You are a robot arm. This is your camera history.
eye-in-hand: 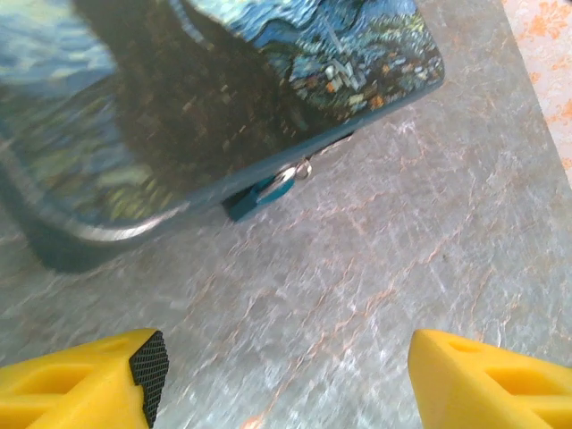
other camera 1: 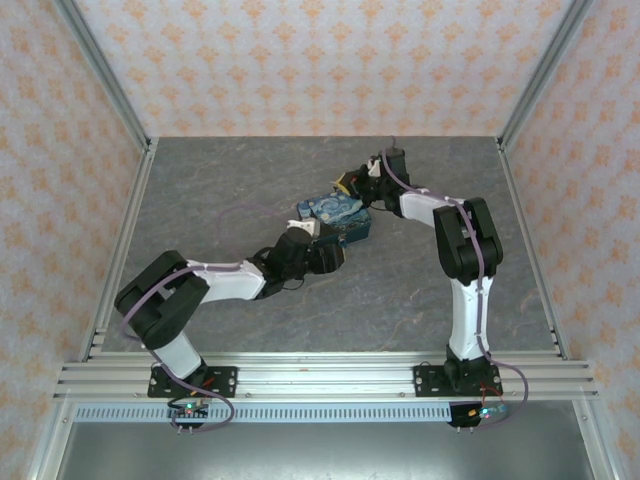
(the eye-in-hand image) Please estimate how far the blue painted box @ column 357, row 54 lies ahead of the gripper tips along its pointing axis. 2.5 inches
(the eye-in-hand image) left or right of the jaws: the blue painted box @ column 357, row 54 Right
